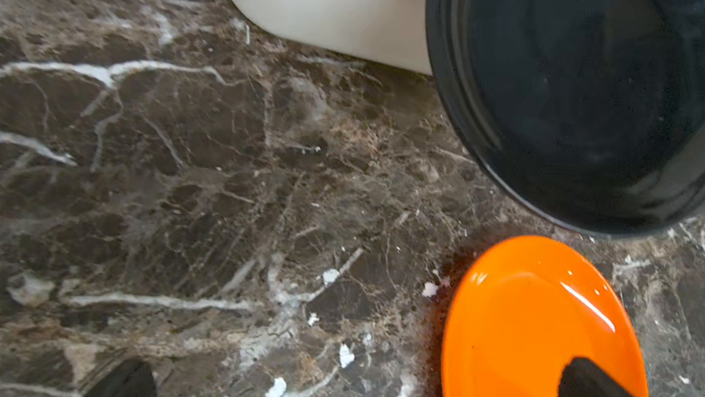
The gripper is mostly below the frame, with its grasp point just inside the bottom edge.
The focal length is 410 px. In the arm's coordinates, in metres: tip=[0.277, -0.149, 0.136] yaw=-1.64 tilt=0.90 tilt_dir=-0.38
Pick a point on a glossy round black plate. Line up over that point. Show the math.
Glossy round black plate: pixel (594, 91)
Spot straight below the gripper: (257, 356)
Offset right in the image: about 0.120 m
Offset up in the image: about 0.102 m
Image right, in the arm's axes = (cos(yaw), sin(yaw)) = (cos(-1.64), sin(-1.64)) = (-0.069, -0.998)
Image up, in the arm's axes = (-sin(yaw), cos(yaw)) = (0.998, -0.069)
Move = offset right * image right + offset up * image up = 0.120 * (-0.069, -0.998) + 0.102 * (0.998, -0.069) = (0.094, -0.127) m
New position = tip + move = (0.277, -0.149) + (0.094, -0.127) = (0.371, -0.276) m
Length of the move = sqrt(0.094^2 + (-0.127)^2) = 0.158 m
Already lined up (within 0.02 m)? 0.158 >= 0.02, so no
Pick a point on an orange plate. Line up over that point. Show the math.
Orange plate: pixel (537, 310)
Spot straight below the gripper: (257, 356)
Offset right in the image: about 0.175 m
Offset up in the image: about 0.020 m
Image right, in the arm's axes = (cos(yaw), sin(yaw)) = (cos(-1.64), sin(-1.64)) = (-0.069, -0.998)
Image up, in the arm's axes = (-sin(yaw), cos(yaw)) = (0.998, -0.069)
Move = offset right * image right + offset up * image up = 0.175 * (-0.069, -0.998) + 0.020 * (0.998, -0.069) = (0.008, -0.176) m
New position = tip + move = (0.277, -0.149) + (0.008, -0.176) = (0.285, -0.325) m
Length of the move = sqrt(0.008^2 + (-0.176)^2) = 0.176 m
Already lined up (within 0.02 m)? 0.176 >= 0.02, so no
